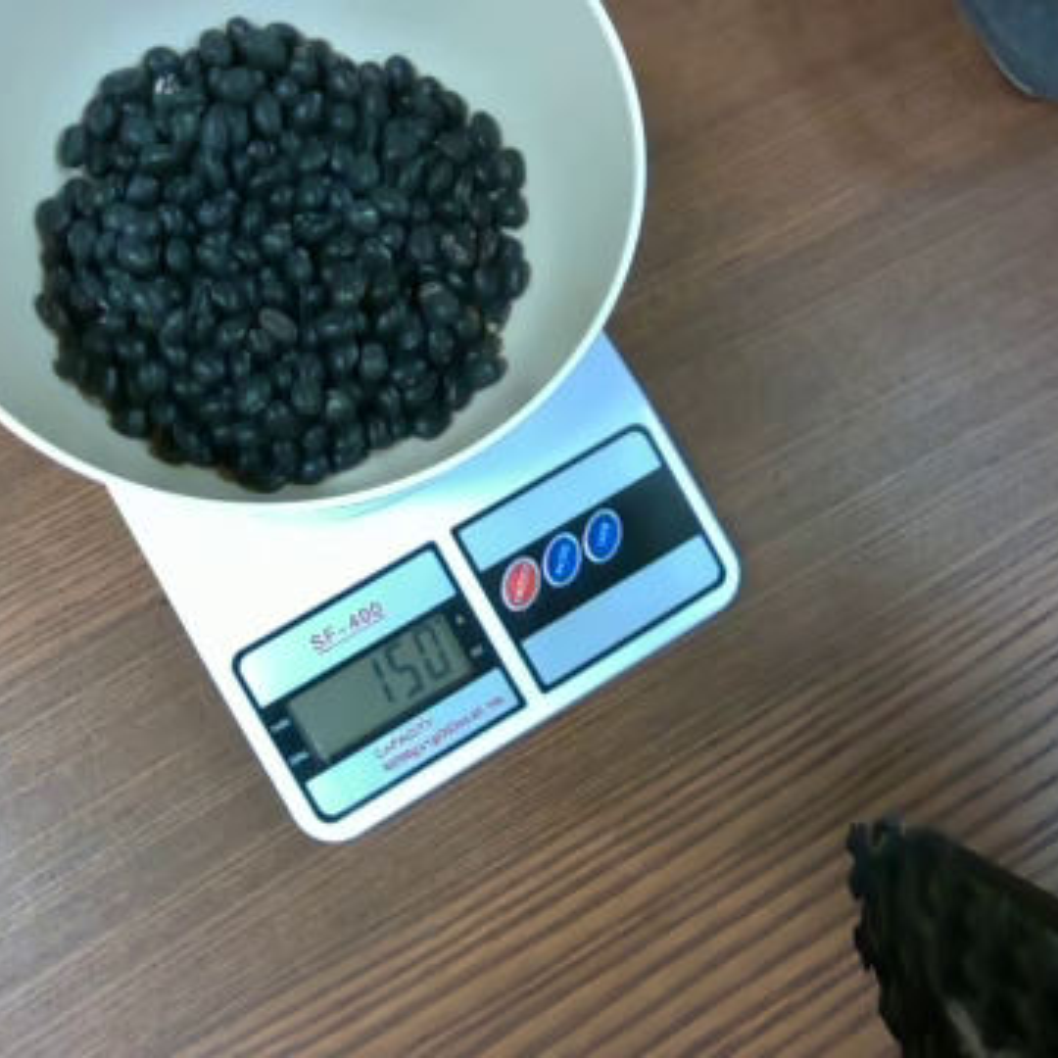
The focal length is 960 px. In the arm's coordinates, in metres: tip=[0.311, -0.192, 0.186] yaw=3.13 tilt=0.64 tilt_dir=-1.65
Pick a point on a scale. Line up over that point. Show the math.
Scale: at (418, 621)
Spot straight below the gripper: (399, 766)
Offset right in the picture ~ 0.005 m
Offset up in the picture ~ 0.041 m
Picture right, in the arm's axes = (cos(yaw), sin(yaw)) = (cos(3.13), sin(3.13)) = (-1.000, 0.012)
Picture up, in the arm's axes = (-sin(yaw), cos(yaw)) = (-0.012, -1.000)
Move = offset right * picture right + offset up * picture up = 0.005 * (-1.000, 0.012) + 0.041 * (-0.012, -1.000) = (-0.005, -0.041) m
Goal = tip + move = (0.311, -0.192) + (-0.005, -0.041) = (0.306, -0.233) m
Distance to move = sqrt((-0.005)**2 + (-0.041)**2) = 0.041 m
Lined up before moving (within 0.02 m)? 0.041 >= 0.02, so no
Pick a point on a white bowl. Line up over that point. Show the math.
White bowl: at (1, 63)
Spot straight below the gripper: (399, 766)
Offset right in the picture ~ -0.101 m
Offset up in the picture ~ 0.169 m
Picture right, in the arm's axes = (cos(yaw), sin(yaw)) = (cos(3.13), sin(3.13)) = (-1.000, 0.012)
Picture up, in the arm's axes = (-sin(yaw), cos(yaw)) = (-0.012, -1.000)
Move = offset right * picture right + offset up * picture up = -0.101 * (-1.000, 0.012) + 0.169 * (-0.012, -1.000) = (0.099, -0.170) m
Goal = tip + move = (0.311, -0.192) + (0.099, -0.170) = (0.410, -0.362) m
Distance to move = sqrt(0.099**2 + (-0.170)**2) = 0.197 m
Lined up before moving (within 0.02 m)? 0.197 >= 0.02, so no
